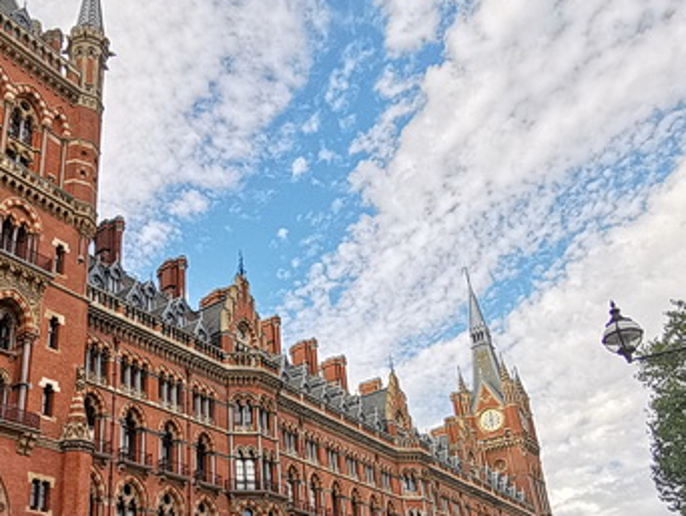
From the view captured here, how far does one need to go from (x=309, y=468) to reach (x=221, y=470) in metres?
9.50

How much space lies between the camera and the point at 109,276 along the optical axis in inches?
1443

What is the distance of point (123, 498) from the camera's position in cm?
2977

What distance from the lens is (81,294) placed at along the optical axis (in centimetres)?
3043

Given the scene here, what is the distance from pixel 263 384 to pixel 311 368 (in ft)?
47.0

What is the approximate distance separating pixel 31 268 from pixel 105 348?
239 inches

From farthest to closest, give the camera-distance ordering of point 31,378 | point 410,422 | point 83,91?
point 410,422
point 83,91
point 31,378

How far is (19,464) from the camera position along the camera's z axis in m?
24.2

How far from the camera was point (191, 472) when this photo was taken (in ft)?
110

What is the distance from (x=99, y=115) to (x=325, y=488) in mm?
27725

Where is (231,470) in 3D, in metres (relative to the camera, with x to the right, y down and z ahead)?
(-6.36, 12.04, 36.43)

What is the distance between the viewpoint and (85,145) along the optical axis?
3473 cm

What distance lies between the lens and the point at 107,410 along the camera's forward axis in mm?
30740

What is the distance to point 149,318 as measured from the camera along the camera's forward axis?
116 ft

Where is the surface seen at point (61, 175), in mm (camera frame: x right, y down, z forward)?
(-14327, -4075, 33310)

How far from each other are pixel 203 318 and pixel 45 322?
1610cm

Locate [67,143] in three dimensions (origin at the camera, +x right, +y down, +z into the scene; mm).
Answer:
(-14422, -5819, 34504)

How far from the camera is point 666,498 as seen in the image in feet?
114

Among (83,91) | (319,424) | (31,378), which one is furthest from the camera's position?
(319,424)

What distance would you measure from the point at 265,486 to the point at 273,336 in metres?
12.4

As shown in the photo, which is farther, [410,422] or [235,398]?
[410,422]

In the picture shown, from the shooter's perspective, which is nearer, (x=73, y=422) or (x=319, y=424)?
(x=73, y=422)

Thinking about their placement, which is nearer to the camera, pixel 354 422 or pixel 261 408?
pixel 261 408
